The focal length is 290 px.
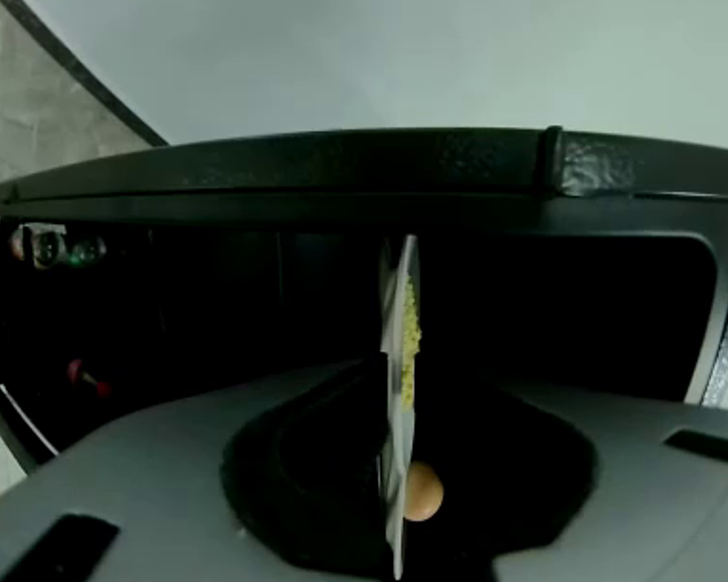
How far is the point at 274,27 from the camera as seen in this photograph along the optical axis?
0.365 metres

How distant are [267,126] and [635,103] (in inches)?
35.05

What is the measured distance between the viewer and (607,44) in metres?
0.263

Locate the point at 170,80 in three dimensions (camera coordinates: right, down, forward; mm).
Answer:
(-479, -451, 499)

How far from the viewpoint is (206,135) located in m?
0.693

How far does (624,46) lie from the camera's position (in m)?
0.251

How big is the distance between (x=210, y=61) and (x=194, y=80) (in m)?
0.080

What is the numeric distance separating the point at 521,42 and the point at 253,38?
0.496 m

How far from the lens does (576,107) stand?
1.380ft

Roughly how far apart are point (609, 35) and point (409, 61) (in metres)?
0.372

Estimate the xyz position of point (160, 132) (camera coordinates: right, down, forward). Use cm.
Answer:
(-62.1, -42.2, 68.4)

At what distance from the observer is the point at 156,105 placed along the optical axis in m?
0.582

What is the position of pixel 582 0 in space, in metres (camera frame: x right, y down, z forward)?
(0.324, -0.418, 0.208)

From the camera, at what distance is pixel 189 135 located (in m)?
0.701

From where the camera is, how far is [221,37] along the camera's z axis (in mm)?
386

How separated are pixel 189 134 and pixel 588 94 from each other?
1.026 meters

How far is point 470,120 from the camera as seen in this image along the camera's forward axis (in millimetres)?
529

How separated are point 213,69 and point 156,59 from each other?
14.7 cm
